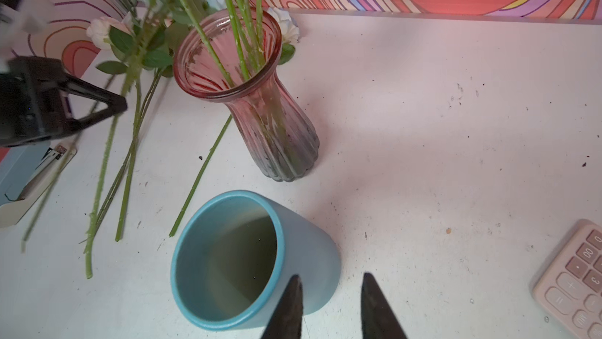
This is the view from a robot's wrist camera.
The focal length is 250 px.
(1) What left-right shift would put the TCP in line with the blue cup? I need it in centimetres. Answer in JSON. Positive means right.
Solution: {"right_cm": -7.2}
(2) How far past the fingertips, in the pointing direction, is the blue cup? I need it in centimetres. Answer in JSON.
Solution: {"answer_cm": 8.7}
